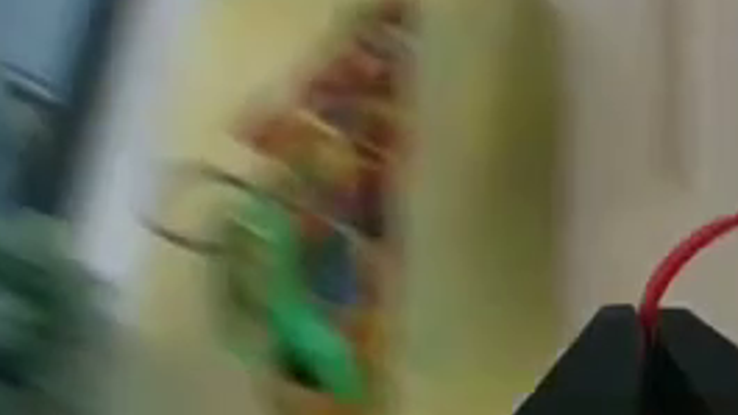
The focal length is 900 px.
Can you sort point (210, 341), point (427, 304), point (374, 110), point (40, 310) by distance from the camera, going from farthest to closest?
point (40, 310), point (210, 341), point (374, 110), point (427, 304)

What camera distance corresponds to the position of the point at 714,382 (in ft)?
0.26

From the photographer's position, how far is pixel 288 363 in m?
0.26

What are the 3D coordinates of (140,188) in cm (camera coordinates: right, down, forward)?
(-11.3, -1.0, 50.1)

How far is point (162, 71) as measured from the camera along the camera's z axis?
1.742 feet

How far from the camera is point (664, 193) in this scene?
0.788 feet

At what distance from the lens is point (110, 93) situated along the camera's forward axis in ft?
1.90

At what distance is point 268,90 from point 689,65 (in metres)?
0.17

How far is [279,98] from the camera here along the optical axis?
0.36 meters

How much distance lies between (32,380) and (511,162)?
0.639 feet

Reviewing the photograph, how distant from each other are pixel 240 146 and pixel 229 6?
0.166 ft

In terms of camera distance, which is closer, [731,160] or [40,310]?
[731,160]

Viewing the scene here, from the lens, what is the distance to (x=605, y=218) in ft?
0.83

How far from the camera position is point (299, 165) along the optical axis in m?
0.28

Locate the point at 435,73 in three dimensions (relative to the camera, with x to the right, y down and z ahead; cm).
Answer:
(1.8, -3.5, 23.6)

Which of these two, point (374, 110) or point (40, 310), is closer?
point (374, 110)

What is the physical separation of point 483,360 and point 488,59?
0.09 meters

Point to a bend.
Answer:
(647,299)
